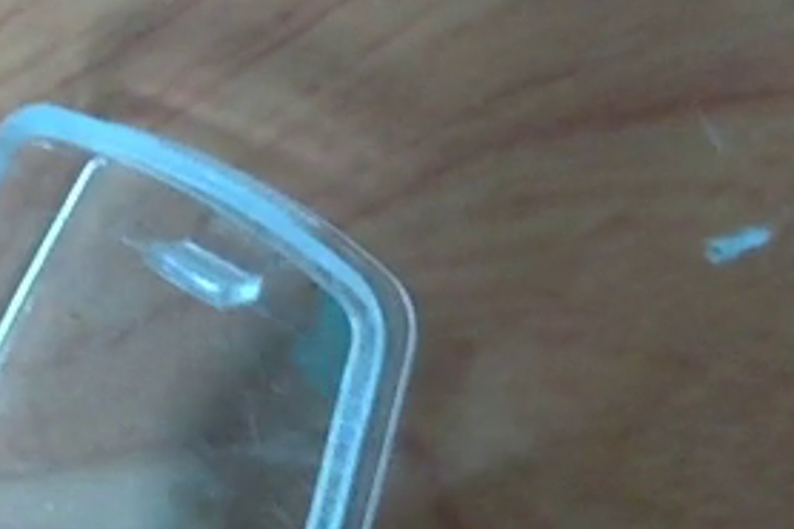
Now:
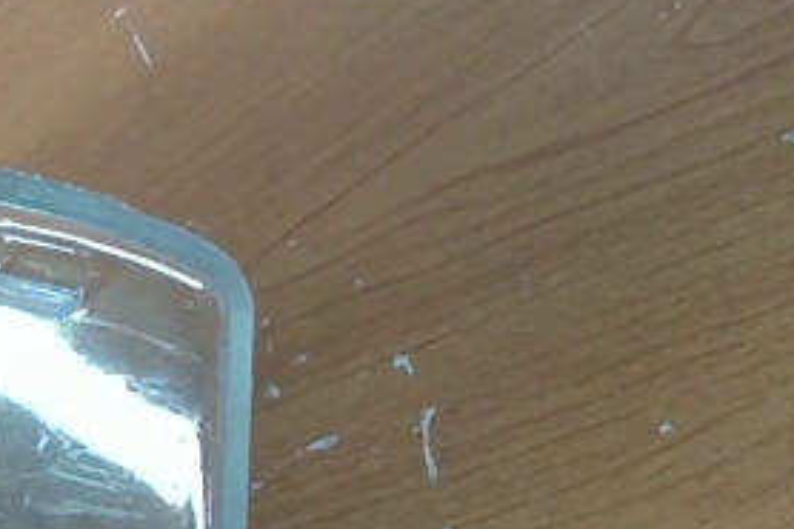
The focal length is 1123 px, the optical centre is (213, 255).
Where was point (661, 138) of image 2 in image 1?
out of view
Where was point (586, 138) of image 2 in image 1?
out of view
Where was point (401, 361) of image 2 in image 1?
out of view
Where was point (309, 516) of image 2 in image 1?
out of view
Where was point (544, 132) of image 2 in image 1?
out of view
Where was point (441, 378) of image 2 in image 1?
out of view
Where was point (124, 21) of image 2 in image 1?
out of view
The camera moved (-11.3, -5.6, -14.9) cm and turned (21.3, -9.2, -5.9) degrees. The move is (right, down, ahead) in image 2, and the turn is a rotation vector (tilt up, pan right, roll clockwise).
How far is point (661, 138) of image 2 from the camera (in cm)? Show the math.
Match in image 1: out of view, so can't triangulate
Depth ≈ 28.5 cm
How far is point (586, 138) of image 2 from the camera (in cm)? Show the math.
Match in image 1: out of view, so can't triangulate
Depth ≈ 29.8 cm
